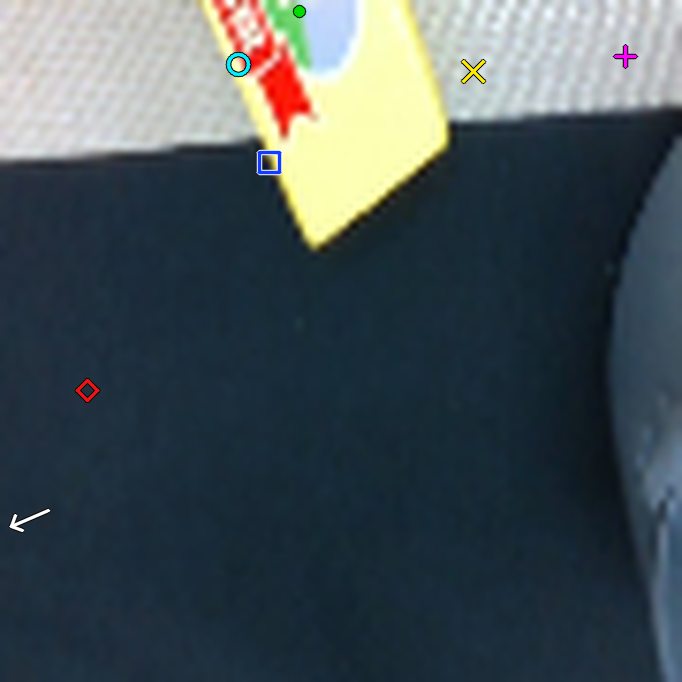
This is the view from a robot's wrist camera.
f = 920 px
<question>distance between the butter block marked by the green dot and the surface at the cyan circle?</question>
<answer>approximately 0.6 inches</answer>
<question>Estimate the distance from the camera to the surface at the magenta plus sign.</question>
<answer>approximately 7.5 inches</answer>
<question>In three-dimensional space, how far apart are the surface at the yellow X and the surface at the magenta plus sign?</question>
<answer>approximately 1.2 inches</answer>
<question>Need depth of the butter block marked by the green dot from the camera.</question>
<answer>approximately 7.2 inches</answer>
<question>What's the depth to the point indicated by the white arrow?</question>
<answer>approximately 9.2 inches</answer>
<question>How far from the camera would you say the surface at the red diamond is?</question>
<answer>approximately 8.7 inches</answer>
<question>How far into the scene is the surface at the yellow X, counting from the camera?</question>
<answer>approximately 7.6 inches</answer>
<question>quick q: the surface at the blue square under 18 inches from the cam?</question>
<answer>yes</answer>
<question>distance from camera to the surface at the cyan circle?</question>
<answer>approximately 7.3 inches</answer>
